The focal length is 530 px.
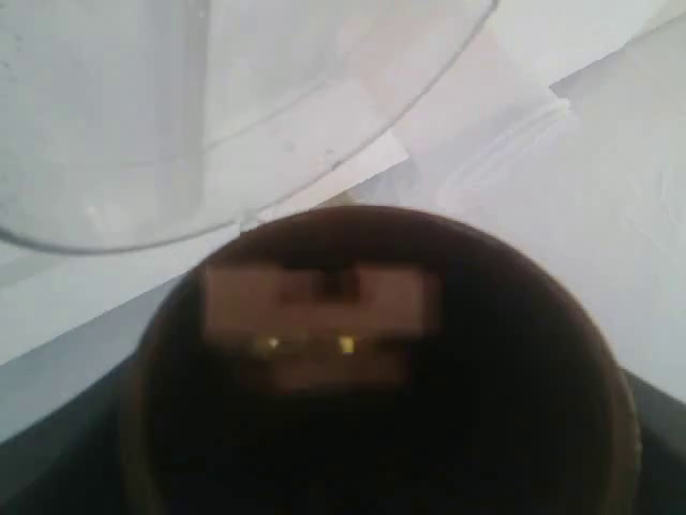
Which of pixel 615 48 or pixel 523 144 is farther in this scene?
pixel 615 48

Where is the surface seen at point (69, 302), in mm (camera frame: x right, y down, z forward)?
(-245, 61, 480)

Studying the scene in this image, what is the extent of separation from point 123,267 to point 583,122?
2.548 ft

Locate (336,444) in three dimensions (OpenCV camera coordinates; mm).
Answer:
(-1, 29, 73)

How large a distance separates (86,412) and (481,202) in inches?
31.05

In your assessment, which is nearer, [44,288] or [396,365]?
[396,365]

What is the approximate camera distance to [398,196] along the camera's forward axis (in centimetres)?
79.2

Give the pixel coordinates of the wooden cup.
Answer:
(376,376)

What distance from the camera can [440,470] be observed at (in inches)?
2.54

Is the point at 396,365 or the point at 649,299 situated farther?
the point at 649,299

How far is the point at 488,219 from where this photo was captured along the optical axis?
810mm

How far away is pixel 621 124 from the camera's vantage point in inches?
36.12

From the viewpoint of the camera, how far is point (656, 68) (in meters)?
0.978

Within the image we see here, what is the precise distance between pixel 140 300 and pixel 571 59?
0.674 meters

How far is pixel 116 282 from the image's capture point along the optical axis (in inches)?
19.82

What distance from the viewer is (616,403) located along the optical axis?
0.077m

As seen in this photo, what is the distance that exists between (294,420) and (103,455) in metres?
0.026

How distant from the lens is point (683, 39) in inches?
39.97
